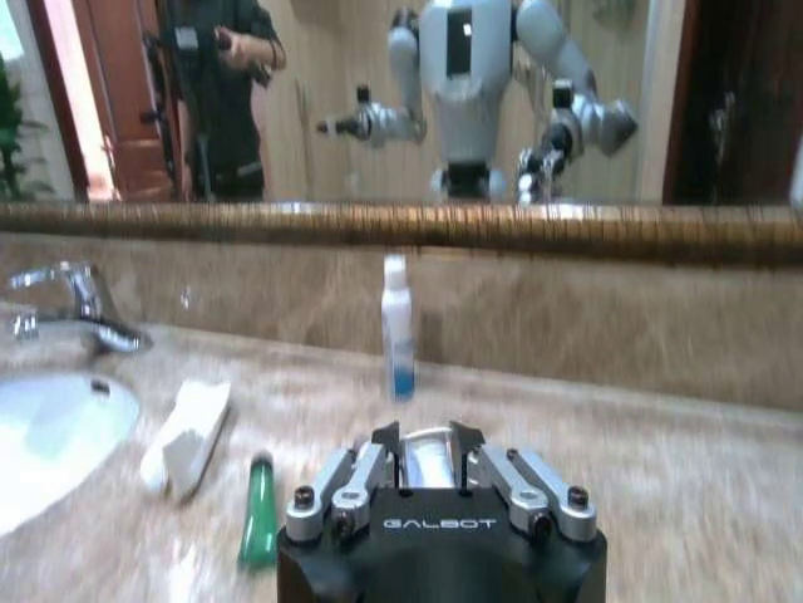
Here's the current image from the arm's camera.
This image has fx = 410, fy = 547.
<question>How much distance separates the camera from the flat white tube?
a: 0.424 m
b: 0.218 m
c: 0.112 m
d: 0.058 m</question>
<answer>a</answer>
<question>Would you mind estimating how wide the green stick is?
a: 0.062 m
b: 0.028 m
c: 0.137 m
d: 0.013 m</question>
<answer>b</answer>
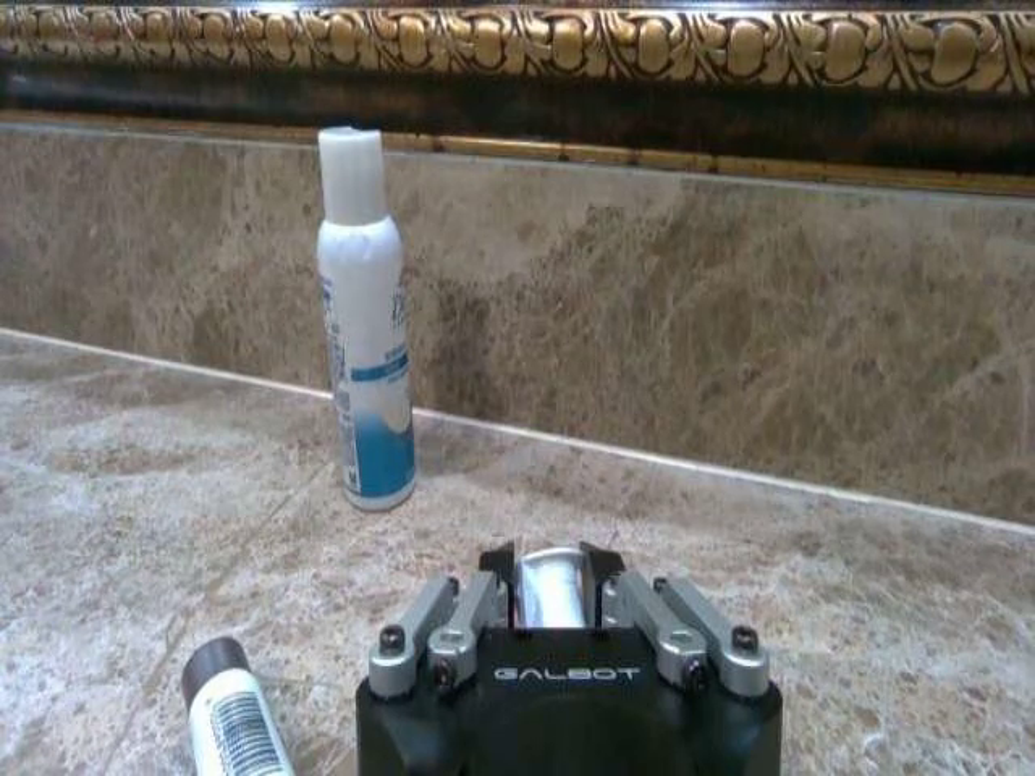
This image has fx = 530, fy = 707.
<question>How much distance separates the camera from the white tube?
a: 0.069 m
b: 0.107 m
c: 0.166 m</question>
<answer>c</answer>
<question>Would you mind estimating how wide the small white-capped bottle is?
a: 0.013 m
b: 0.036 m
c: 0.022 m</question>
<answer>b</answer>
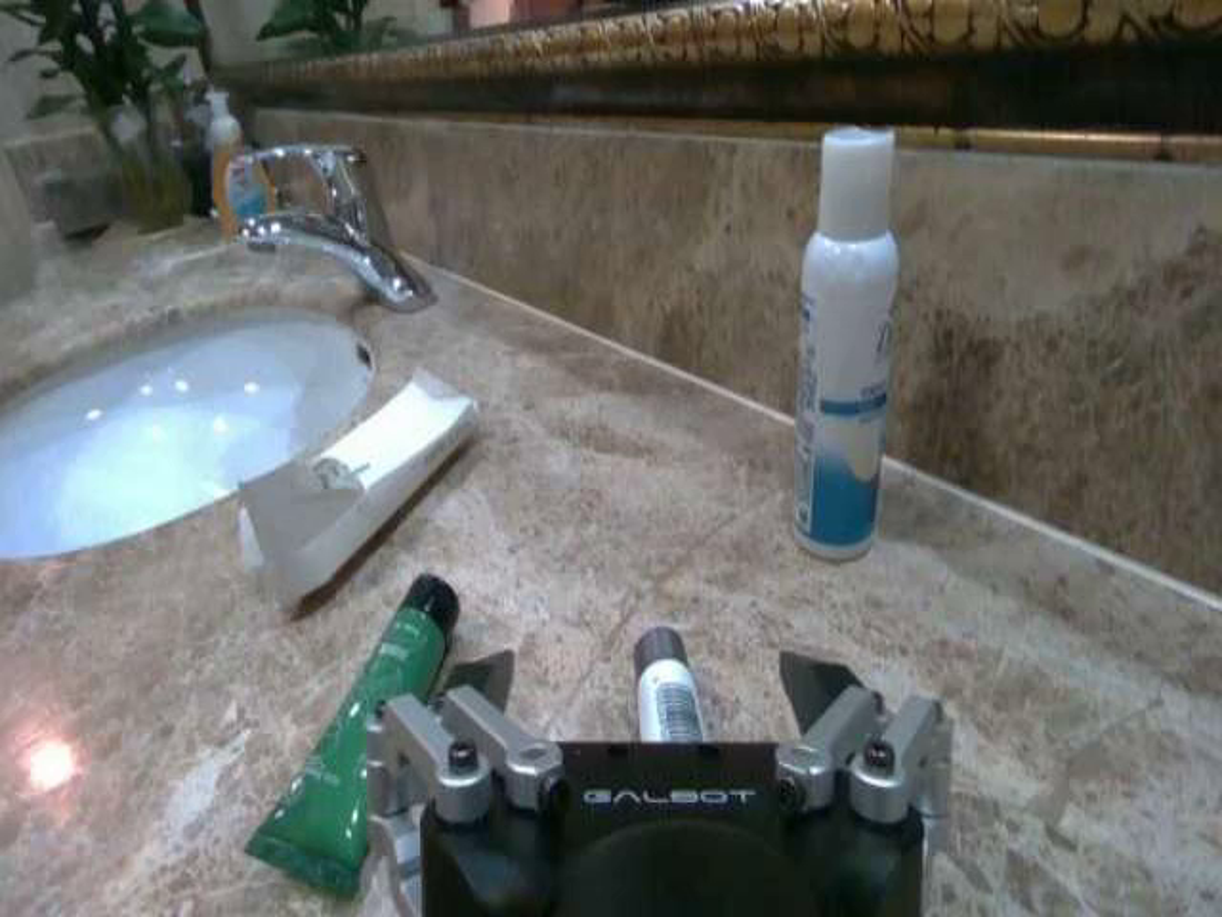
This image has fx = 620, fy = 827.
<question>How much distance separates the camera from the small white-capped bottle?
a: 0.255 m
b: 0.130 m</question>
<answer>a</answer>
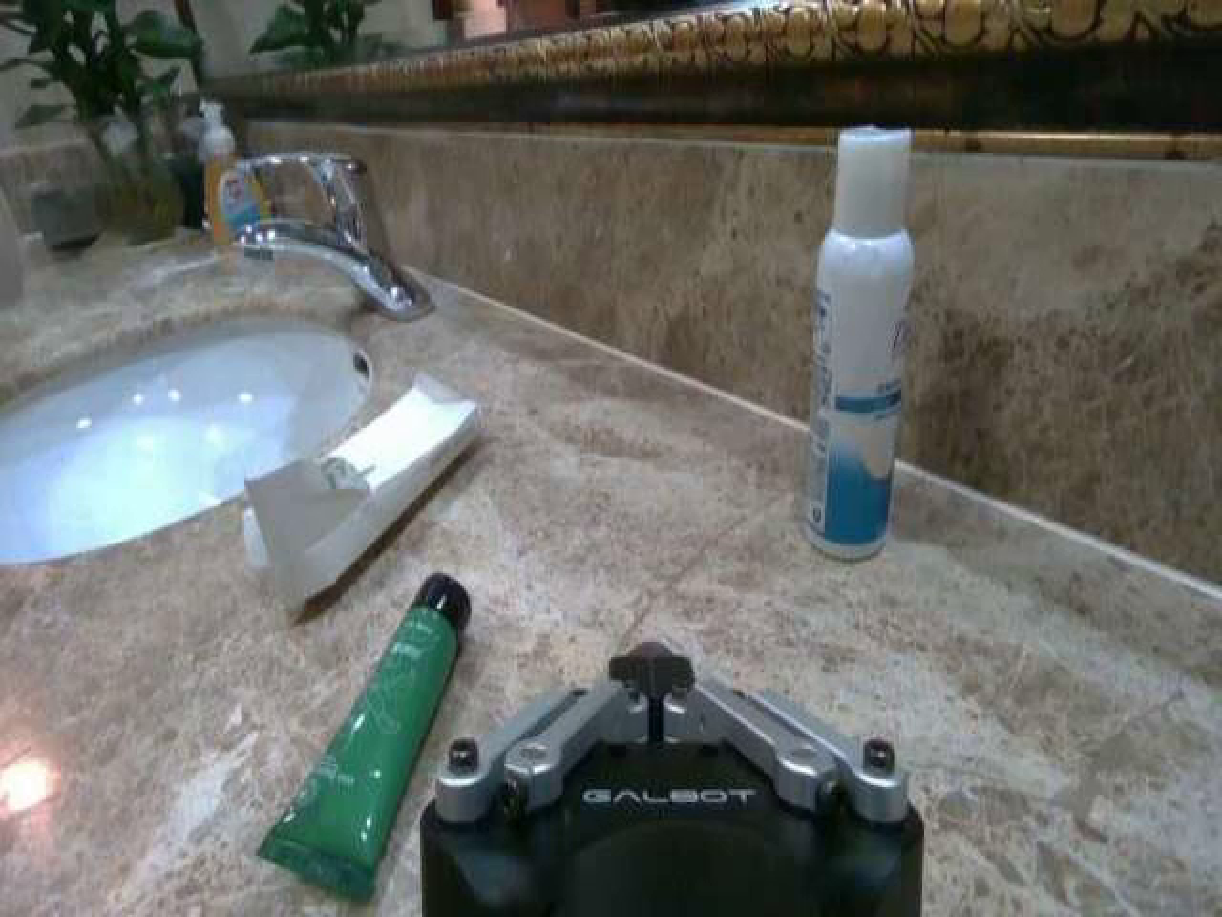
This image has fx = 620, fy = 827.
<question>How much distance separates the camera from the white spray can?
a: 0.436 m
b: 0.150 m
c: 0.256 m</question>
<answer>c</answer>
